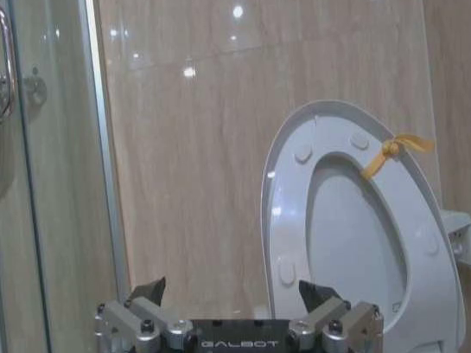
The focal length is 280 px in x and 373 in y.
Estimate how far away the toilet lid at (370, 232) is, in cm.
58.5
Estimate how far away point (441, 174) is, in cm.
92.9
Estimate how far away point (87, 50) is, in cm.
85.8
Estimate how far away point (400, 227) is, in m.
0.583
